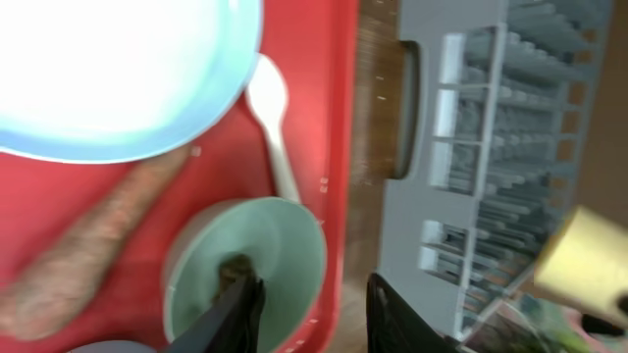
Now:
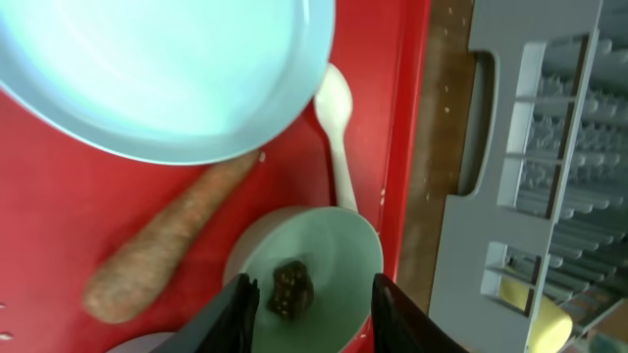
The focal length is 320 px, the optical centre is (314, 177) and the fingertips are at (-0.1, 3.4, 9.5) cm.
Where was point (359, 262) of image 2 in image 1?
[303, 251]
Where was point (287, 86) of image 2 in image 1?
[217, 79]
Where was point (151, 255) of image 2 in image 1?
[74, 262]
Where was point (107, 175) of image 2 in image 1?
[18, 178]
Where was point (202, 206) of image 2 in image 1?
[130, 205]
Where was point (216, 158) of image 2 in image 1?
[143, 154]
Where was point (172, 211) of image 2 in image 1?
[96, 213]
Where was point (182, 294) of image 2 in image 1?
[116, 299]
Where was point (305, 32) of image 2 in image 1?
[233, 25]
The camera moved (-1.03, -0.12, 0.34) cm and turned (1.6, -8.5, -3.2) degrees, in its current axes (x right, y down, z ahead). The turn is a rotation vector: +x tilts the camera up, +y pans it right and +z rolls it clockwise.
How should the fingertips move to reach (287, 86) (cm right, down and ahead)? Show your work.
Match in image 1: (217, 79)
Lens distortion: small, but the parallax is too slight for a reliable depth
Depth ≈ 20.9 cm
Right of the camera = (x − centre x) × depth / focal length = (287 − 314) × 20.9 / 320 = -1.8 cm
Down from the camera = (y − centre y) × depth / focal length = (86 − 177) × 20.9 / 320 = -5.9 cm
From the fingertips = (right, down, depth) − fingertips = (-1.8, -5.9, 20.9) − (-0.1, 3.4, 9.5) = (-1.7, -9.3, 11.4) cm
Between the fingers? no
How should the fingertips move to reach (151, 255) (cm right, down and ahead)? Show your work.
Match in image 1: (74, 262)
Lens distortion: small, but the parallax is too slight for a reliable depth
Depth ≈ 16.6 cm
Right of the camera ≈ -8.6 cm
Down from the camera ≈ 4.1 cm
From the fingertips = (right, down, depth) − fingertips = (-8.6, 4.1, 16.6) − (-0.1, 3.4, 9.5) = (-8.5, 0.7, 7.1) cm
Between the fingers? no
